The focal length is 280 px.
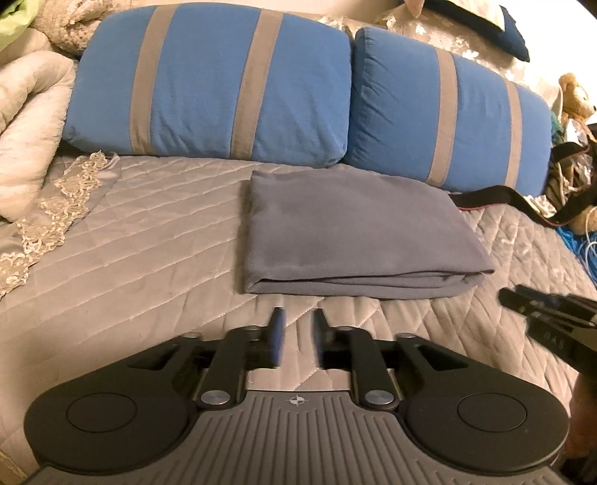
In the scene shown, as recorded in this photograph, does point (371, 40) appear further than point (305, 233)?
Yes

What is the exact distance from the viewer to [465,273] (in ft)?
0.947

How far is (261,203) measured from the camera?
33.5 centimetres

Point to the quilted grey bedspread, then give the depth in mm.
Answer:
(149, 261), 270 mm

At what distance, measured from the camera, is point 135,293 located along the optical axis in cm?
23.2

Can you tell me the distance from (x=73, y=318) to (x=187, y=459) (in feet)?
0.776

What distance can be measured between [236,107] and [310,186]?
0.225 m

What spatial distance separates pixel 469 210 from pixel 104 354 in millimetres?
613

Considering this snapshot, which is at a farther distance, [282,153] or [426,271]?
[282,153]

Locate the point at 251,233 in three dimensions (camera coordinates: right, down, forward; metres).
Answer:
(-0.046, -0.020, 0.293)

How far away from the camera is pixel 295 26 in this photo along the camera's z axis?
0.408 metres

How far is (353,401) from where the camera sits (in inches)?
2.43

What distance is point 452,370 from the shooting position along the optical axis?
67 mm

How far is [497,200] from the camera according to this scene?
0.482 meters

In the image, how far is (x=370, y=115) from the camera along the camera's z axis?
477 millimetres

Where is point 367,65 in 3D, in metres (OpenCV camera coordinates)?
(0.141, -0.368, 0.445)

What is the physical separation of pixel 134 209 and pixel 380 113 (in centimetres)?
46.0

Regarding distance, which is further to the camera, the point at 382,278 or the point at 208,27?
the point at 208,27
